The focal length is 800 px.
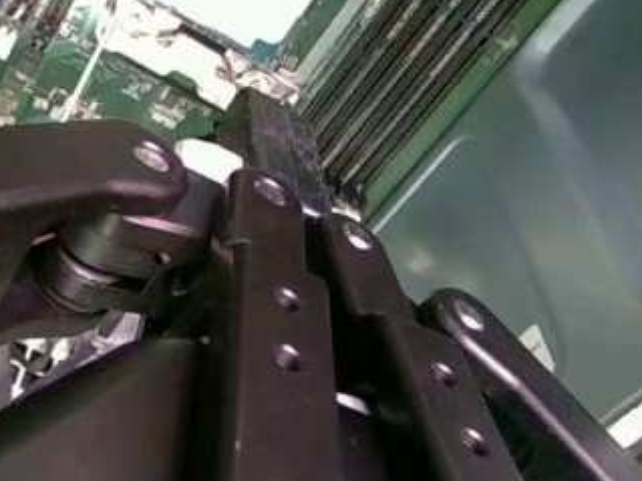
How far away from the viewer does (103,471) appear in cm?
6.7

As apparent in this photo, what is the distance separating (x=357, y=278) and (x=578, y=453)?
1.40 inches

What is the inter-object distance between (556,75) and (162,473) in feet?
0.712

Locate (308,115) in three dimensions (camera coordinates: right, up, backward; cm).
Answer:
(-0.5, 4.4, -28.3)

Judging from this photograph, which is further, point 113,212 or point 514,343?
point 514,343

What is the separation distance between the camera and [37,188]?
9.0 centimetres

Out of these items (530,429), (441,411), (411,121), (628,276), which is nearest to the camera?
(441,411)

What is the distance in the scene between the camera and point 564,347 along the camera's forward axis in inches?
7.82

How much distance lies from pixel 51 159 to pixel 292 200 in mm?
40

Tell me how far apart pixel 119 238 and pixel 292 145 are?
0.052m

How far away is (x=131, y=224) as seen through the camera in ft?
0.347

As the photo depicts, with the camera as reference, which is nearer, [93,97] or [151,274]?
[151,274]

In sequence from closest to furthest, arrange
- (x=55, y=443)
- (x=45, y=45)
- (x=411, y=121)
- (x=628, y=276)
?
(x=55, y=443) → (x=628, y=276) → (x=45, y=45) → (x=411, y=121)

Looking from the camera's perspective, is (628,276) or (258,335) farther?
(628,276)

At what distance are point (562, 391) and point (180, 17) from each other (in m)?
0.182

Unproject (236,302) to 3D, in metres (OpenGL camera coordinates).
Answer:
(-0.010, -0.007, -0.089)

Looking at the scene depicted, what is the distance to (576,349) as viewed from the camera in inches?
7.69

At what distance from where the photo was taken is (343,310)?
111mm

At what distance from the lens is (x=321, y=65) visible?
0.272 meters

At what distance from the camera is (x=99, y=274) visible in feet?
0.349

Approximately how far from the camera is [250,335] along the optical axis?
0.276 ft

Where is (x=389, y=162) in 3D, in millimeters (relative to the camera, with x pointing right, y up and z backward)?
(24, 28, -293)

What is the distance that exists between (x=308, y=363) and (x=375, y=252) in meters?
0.046
